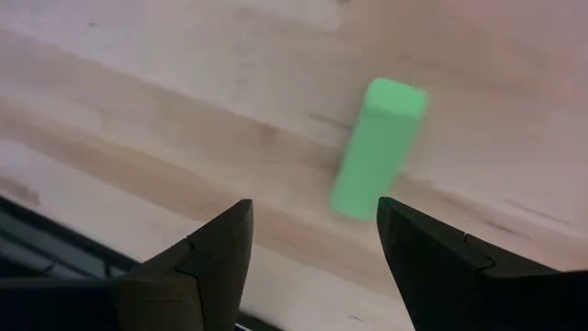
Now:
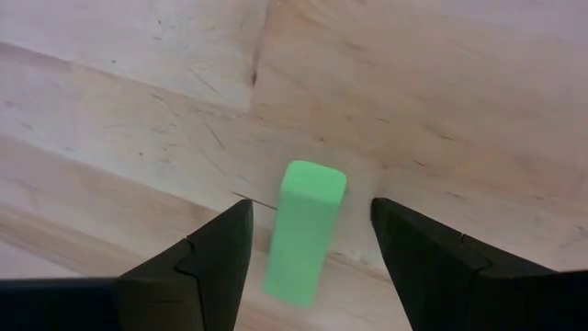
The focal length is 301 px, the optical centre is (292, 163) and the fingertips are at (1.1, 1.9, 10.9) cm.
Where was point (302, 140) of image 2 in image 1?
[386, 58]
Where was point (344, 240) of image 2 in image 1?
[416, 159]
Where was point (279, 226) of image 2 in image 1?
[352, 148]
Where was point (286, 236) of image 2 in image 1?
[357, 158]
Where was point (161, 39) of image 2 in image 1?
out of view
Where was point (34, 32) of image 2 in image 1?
out of view
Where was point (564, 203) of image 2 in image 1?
out of view
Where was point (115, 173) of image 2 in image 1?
[193, 95]
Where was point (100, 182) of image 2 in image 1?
[177, 105]
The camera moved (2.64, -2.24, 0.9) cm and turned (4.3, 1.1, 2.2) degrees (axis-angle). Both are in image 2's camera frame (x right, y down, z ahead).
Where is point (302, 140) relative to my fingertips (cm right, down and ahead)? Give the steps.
Match in image 1: (386, 58)
Lens distortion: small
Corrected for the turn = (386, 58) rotated by (-4.3, -1.1, -2.2) degrees = (374, 80)
Parallax in x = 374 - 302 = 72 px
Pixels from centre = 374 - 292 = 82 px
Depth = (focal length * move right - pixels from centre * move ahead) / parallax = (301 * 2.64 - 82 * 0.9) / 72 = (794.64 - 73.8) / 72 = 720.84 / 72 = 10.0 cm
Right of the camera = (x - centre x) * depth / focal length = (302 - 292) * 10.0 / 301 = 0.3 cm
Down from the camera = (y - centre y) * depth / focal length = (140 - 163) * 10.0 / 301 = -0.8 cm
From the fingertips = (right, down, depth) - fingertips = (0.3, -0.8, 10.0) - (1.1, 1.9, 10.9) = (-0.8, -2.7, -0.9) cm
Between the fingers? no
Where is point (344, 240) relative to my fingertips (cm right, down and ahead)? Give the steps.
Match in image 1: (416, 159)
Lens distortion: small
Corrected for the turn = (416, 159) rotated by (-4.3, -1.1, -2.2) degrees = (410, 177)
Parallax in x = 410 - 344 = 66 px
Pixels from centre = 410 - 292 = 118 px
Depth = (focal length * move right - pixels from centre * move ahead) / parallax = (301 * 2.64 - 118 * 0.9) / 66 = (794.64 - 106.2) / 66 = 688.44 / 66 = 10.4 cm
Right of the camera = (x - centre x) * depth / focal length = (344 - 292) * 10.4 / 301 = 1.8 cm
Down from the camera = (y - centre y) * depth / focal length = (240 - 163) * 10.4 / 301 = 2.7 cm
From the fingertips = (right, down, depth) - fingertips = (1.8, 2.7, 10.4) - (1.1, 1.9, 10.9) = (0.7, 0.8, -0.5) cm
Between the fingers? yes
